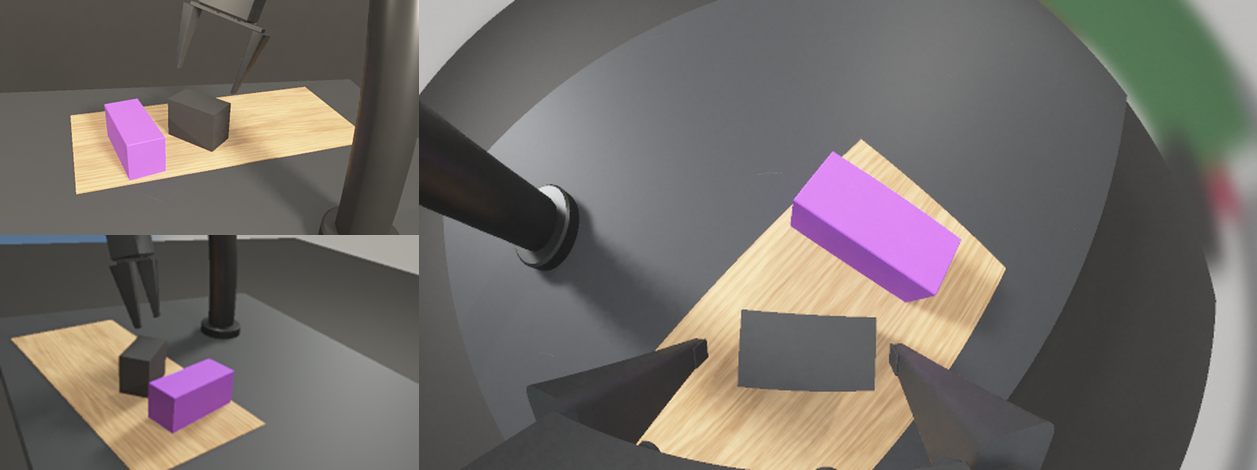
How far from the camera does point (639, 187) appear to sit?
10.01 inches

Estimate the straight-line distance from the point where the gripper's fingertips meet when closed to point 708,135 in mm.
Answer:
246

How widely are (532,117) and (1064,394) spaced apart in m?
1.95

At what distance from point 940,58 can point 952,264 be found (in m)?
0.33

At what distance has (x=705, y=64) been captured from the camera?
0.31 meters

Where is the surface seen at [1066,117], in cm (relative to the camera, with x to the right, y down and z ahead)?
(44.6, -23.1, 44.1)

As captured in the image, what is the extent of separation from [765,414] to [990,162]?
37.6cm

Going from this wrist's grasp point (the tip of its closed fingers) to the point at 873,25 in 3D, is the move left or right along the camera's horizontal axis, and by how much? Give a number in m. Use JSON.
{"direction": "right", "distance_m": 0.078}

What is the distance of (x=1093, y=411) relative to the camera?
3.346 feet

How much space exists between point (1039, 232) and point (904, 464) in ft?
1.03

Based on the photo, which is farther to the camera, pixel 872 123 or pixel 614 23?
pixel 614 23

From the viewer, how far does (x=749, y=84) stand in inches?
12.36

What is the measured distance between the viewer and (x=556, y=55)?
1.05 meters

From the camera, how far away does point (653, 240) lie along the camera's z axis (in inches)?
9.57

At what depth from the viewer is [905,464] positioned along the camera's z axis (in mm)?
223

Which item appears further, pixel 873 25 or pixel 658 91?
pixel 873 25

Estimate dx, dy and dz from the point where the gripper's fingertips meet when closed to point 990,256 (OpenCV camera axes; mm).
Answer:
(189, -35, 163)

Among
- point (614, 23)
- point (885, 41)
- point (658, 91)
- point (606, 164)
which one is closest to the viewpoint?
point (606, 164)

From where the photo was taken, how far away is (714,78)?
30.9 centimetres

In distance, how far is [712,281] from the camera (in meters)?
0.24

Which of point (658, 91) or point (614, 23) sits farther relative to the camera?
point (614, 23)

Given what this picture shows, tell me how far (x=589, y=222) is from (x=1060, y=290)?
1.799ft

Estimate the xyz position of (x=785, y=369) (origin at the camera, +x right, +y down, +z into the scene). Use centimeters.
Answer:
(-3.3, 8.3, 17.3)

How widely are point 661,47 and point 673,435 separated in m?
0.46

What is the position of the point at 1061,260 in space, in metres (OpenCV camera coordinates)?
(0.302, 0.034, 0.329)

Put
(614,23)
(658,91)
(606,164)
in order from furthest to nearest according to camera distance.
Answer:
(614,23)
(658,91)
(606,164)
